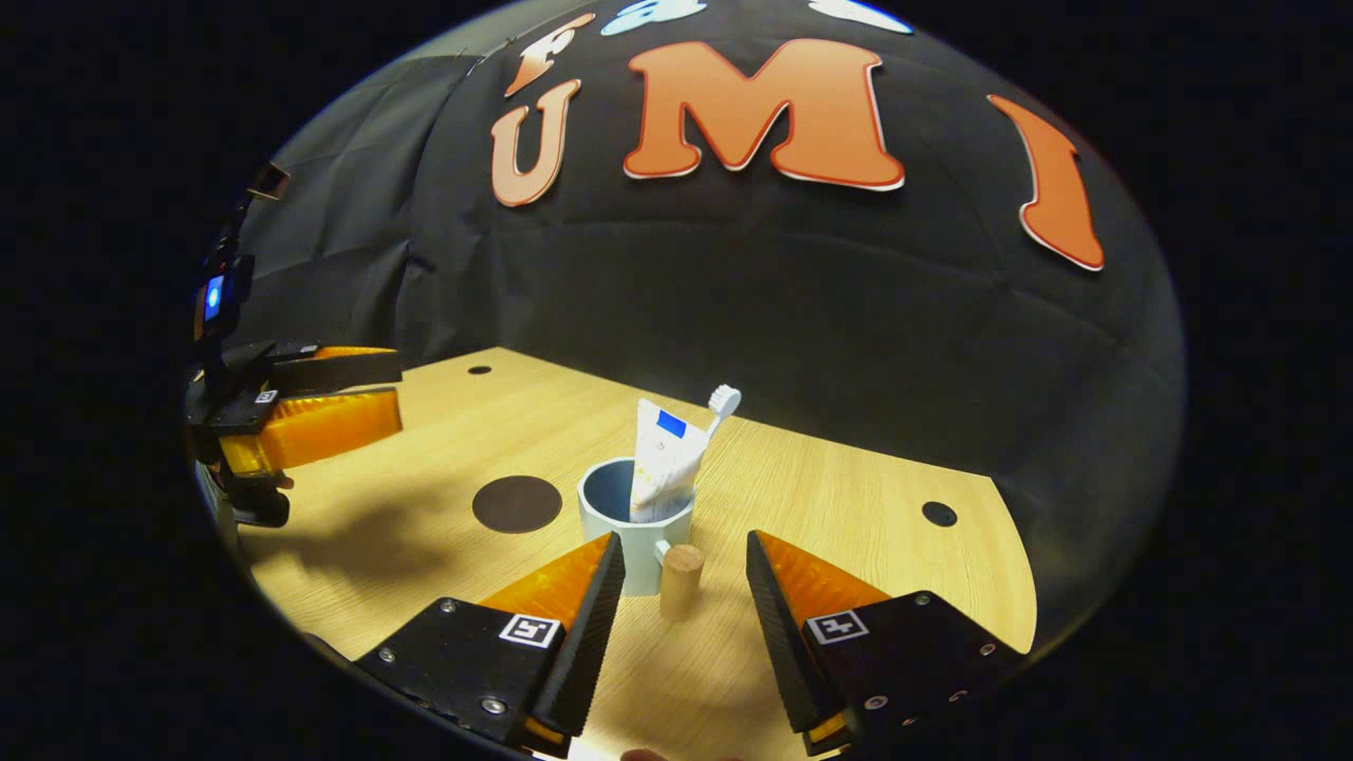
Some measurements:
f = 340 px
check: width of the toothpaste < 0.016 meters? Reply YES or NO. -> NO.
